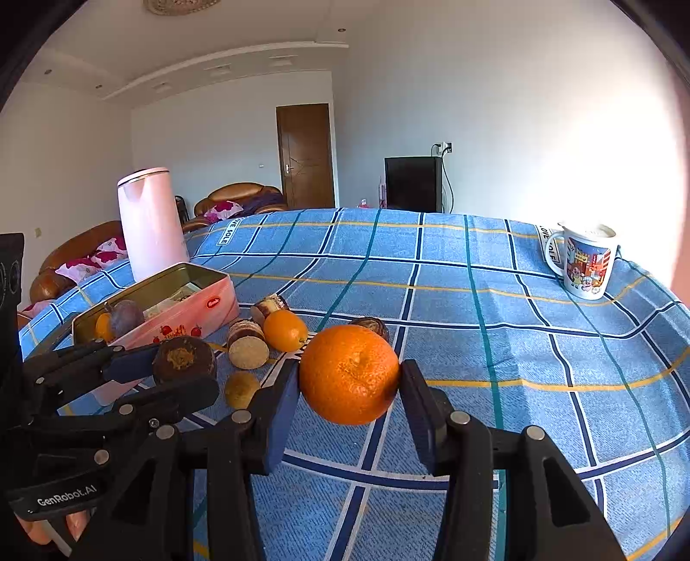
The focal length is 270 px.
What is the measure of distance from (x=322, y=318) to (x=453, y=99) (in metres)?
1.762

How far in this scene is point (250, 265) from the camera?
0.425 meters

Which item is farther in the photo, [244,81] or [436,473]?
[244,81]

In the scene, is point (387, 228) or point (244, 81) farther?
point (244, 81)

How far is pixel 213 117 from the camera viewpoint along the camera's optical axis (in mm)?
3125

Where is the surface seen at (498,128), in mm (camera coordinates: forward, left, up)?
(1017, -793, 889)

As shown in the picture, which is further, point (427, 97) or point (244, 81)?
point (244, 81)

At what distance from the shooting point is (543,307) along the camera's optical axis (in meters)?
0.255

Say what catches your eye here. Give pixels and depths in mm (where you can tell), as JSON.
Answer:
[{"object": "pink kettle", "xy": [151, 222], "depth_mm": 385}, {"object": "printed mug", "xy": [587, 261]}]

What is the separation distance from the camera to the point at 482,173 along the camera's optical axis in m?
1.261

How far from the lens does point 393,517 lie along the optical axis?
98 millimetres

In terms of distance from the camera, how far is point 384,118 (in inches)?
85.80

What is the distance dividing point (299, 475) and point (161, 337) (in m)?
0.180

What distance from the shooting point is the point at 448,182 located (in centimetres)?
156.5

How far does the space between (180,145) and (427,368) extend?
4.755 metres

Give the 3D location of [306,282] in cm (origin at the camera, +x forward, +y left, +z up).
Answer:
(35.0, 5.6, 2.0)

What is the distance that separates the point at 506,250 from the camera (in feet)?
1.193

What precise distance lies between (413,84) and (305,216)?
1977 millimetres
